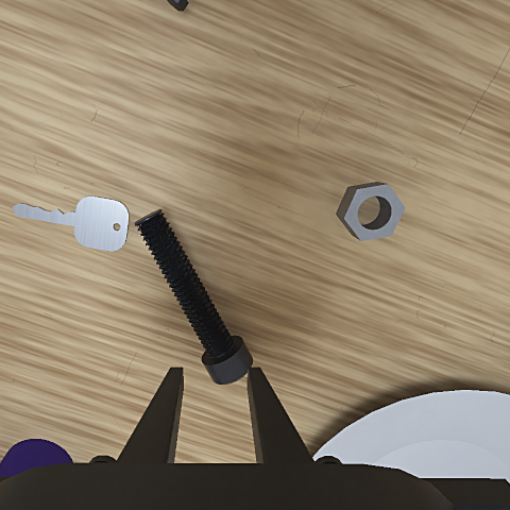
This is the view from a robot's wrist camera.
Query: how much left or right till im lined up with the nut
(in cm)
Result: 8.3cm to the right
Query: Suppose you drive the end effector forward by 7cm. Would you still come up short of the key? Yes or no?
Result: Yes
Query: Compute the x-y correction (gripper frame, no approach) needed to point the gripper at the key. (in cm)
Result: 6.5cm to the left, 2.8cm up
